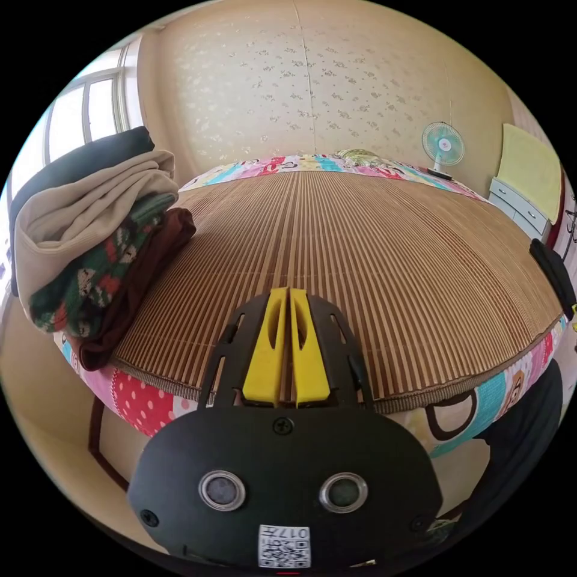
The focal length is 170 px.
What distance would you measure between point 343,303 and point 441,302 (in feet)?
0.474

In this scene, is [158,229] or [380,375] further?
[158,229]

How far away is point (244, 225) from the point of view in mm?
342

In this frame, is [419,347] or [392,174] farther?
[392,174]

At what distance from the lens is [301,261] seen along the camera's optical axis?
0.248 m

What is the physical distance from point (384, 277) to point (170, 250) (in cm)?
37.9

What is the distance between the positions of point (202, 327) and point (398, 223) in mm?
419

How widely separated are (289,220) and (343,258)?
6.38 inches

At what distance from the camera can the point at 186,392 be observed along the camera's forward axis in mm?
135

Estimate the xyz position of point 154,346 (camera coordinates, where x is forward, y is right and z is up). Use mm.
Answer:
(166, -172, -66)

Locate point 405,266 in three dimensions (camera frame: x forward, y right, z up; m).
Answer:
(0.225, 0.178, 0.042)

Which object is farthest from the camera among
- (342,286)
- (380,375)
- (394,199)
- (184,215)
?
(394,199)

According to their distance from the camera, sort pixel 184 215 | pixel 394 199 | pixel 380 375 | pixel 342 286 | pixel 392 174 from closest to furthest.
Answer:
pixel 380 375
pixel 342 286
pixel 184 215
pixel 394 199
pixel 392 174

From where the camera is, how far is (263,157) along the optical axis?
1.290 meters

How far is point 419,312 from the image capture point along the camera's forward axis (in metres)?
0.170

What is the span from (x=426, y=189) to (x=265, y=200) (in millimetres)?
771

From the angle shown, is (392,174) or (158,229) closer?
(158,229)

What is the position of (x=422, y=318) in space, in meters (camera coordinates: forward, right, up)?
(0.164, 0.157, -0.029)

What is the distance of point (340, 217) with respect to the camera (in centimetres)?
33.8

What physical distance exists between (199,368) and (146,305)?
0.162m

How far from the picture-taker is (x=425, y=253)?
9.59 inches

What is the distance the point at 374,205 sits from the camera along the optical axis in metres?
0.384

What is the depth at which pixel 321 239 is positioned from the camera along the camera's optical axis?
0.283 metres
